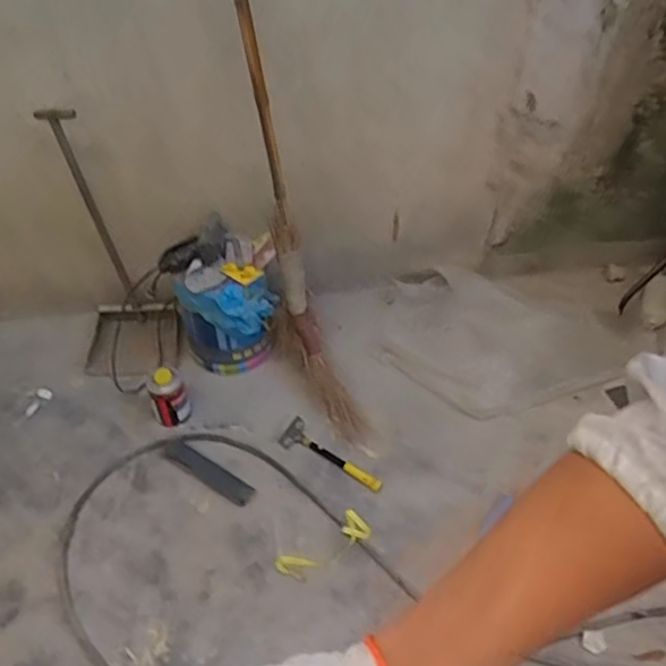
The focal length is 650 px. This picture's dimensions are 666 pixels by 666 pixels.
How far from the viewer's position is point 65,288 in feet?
6.77

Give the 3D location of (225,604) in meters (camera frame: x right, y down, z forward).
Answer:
(-0.242, 0.612, 1.483)

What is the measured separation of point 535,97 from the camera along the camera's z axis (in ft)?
5.86

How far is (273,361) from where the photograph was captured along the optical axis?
1886mm

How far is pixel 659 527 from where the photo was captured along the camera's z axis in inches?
13.12

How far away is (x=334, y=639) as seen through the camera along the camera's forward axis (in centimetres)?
142.5

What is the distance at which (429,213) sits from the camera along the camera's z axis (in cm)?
203.2

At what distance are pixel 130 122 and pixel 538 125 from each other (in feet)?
3.69

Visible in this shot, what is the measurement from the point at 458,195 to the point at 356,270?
1.314ft

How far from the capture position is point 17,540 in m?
1.59

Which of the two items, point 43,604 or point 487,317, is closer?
point 43,604

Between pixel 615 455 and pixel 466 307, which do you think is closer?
pixel 615 455

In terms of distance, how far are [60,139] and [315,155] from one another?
68.4cm

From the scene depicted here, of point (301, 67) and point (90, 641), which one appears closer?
point (90, 641)

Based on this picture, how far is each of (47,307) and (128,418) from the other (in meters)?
0.56

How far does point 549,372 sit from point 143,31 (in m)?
1.42

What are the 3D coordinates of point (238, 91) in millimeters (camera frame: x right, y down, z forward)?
(-238, -608, 1637)

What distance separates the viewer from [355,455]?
5.756 feet

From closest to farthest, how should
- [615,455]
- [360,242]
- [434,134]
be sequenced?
[615,455]
[434,134]
[360,242]

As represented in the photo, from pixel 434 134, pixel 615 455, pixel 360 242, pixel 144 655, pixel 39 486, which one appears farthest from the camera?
pixel 360 242

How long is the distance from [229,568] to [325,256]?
3.276ft

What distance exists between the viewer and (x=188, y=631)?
1442mm

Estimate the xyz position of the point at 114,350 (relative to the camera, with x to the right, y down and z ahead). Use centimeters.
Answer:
(-64.5, 5.2, 193.2)
